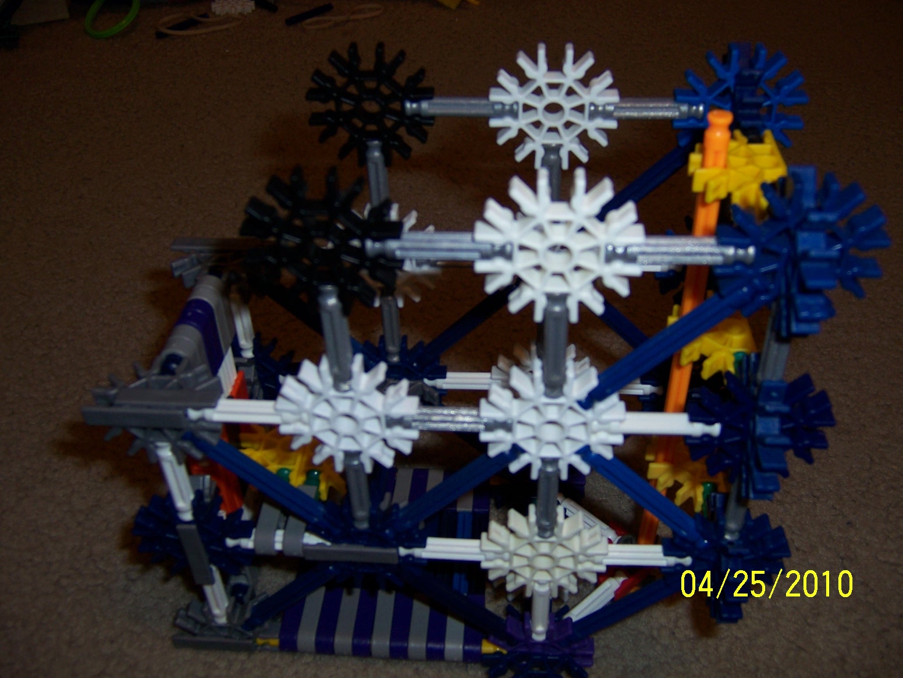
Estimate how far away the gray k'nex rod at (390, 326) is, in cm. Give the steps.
Edges: (388, 296), (395, 363)
True size ≈ 2.4 cm
Apparent size = √((395 - 388)² + (363 - 296)²) = 67 px
Focal length ≈ 860 px
Depth = focal length · true size / apparent size = 860 · 2.4 / 67 = 30.8 cm
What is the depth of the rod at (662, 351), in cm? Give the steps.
Edges: (586, 397), (753, 284)
True size ≈ 4.9 cm
Apparent size = √((753 - 586)² + (397 - 284)²) = 202 px
Depth = focal length · true size / apparent size = 860 · 4.9 / 202 = 20.9 cm
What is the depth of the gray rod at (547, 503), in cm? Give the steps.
Edges: (550, 459), (544, 538)
True size ≈ 2.2 cm
Apparent size = √((550 - 544)² + (538 - 459)²) = 79 px
Depth = focal length · true size / apparent size = 860 · 2.2 / 79 = 23.9 cm
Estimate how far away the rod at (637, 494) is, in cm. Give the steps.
Edges: (584, 448), (702, 542)
True size ≈ 4.2 cm
Apparent size = √((702 - 584)² + (542 - 448)²) = 151 px
Depth = focal length · true size / apparent size = 860 · 4.2 / 151 = 23.9 cm
